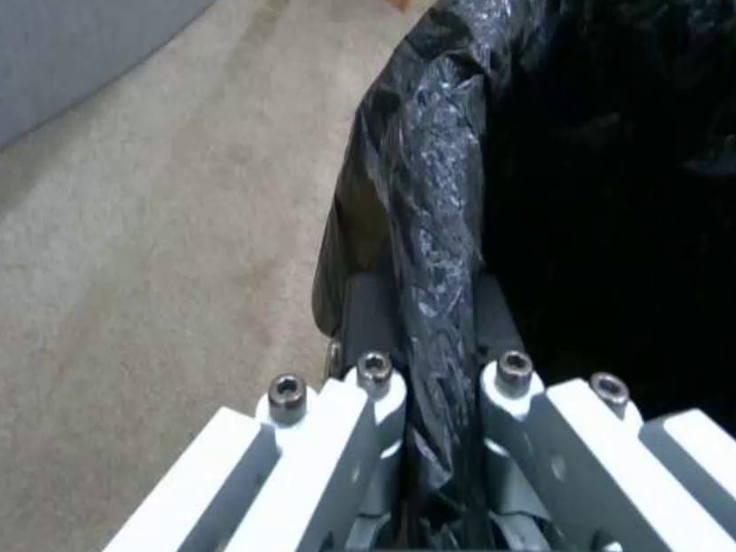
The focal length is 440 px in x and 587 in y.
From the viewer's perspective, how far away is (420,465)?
7.9 cm

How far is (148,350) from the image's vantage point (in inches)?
18.70

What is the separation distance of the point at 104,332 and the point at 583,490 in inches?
20.12

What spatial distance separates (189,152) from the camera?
0.641 metres

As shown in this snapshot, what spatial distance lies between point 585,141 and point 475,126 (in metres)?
0.097

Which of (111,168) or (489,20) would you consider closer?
(489,20)

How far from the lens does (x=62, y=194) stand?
1.742ft

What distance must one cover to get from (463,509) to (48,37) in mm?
645

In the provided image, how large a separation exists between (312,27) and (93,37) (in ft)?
1.590

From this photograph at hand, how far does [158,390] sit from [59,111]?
1.117 feet

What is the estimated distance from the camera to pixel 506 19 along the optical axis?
0.405 ft

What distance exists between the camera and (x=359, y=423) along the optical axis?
0.074 m

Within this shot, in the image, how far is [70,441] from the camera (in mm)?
407

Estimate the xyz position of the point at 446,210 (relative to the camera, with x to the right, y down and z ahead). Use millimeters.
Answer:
(18, -11, 96)

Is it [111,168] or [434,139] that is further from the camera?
[111,168]

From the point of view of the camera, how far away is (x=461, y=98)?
10.7 cm

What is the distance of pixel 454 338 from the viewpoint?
86mm

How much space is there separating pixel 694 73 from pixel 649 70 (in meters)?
0.017

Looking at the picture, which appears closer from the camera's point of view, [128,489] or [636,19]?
[636,19]

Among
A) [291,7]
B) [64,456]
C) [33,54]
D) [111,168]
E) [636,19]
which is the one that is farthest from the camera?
[291,7]

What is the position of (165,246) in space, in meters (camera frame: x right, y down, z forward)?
(-0.250, -0.028, 0.546)

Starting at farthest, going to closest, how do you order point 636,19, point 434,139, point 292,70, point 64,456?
point 292,70 > point 64,456 > point 636,19 > point 434,139

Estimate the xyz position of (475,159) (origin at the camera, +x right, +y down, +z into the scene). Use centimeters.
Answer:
(2.6, -2.1, 10.4)
